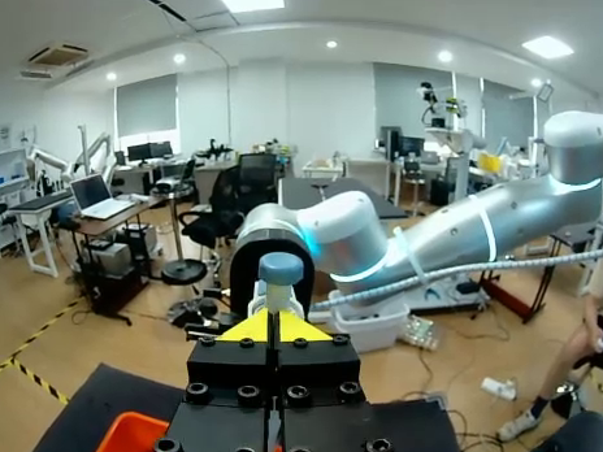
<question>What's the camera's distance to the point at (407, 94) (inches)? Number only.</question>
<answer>174.5</answer>
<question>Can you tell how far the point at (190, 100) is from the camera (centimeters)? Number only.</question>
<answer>460.7</answer>
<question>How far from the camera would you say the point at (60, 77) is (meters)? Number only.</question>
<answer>2.689</answer>
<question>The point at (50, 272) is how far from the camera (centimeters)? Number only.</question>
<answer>190.8</answer>
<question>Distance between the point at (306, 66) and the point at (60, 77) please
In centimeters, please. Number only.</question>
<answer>434.6</answer>
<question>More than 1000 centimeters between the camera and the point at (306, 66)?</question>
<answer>no</answer>
